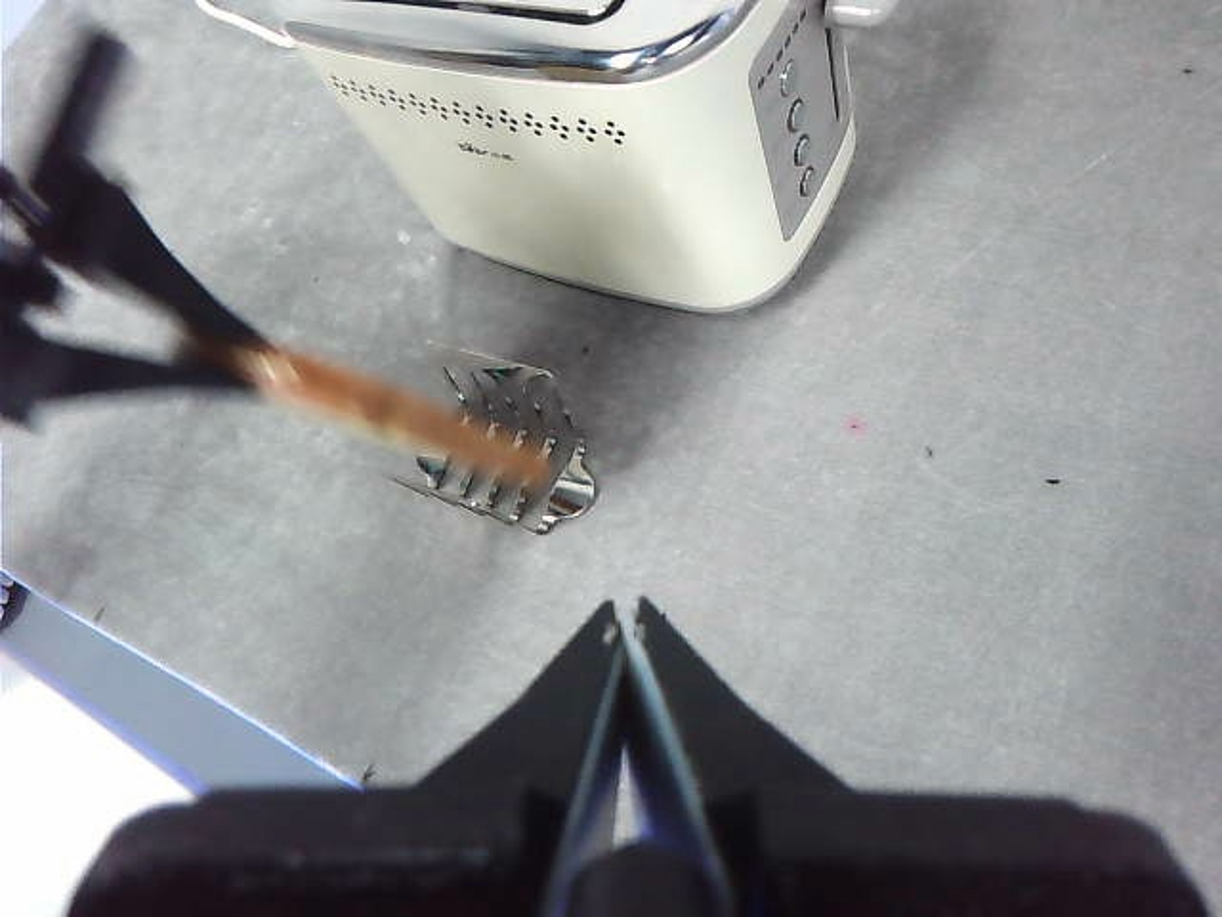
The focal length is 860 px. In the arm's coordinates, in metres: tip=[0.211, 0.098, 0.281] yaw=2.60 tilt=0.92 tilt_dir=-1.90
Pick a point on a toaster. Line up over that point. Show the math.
Toaster: pixel (590, 155)
Spot straight below the gripper: (794, 851)
Offset right in the picture ≈ -0.052 m
Offset up in the picture ≈ 0.261 m
Picture right, in the arm's axes = (cos(yaw), sin(yaw)) = (cos(2.60), sin(2.60)) = (-0.857, 0.516)
Picture up, in the arm's axes = (-sin(yaw), cos(yaw)) = (-0.516, -0.857)
Move = offset right × picture right + offset up × picture up = -0.052 × (-0.857, 0.516) + 0.261 × (-0.516, -0.857) = (-0.090, -0.251) m
New position = tip + move = (0.211, 0.098) + (-0.090, -0.251) = (0.121, -0.153) m
Length of the move = √((-0.090)² + (-0.251)²) = 0.267 m
Already lined up (within 0.02 m)? 0.267 ≥ 0.02, so no
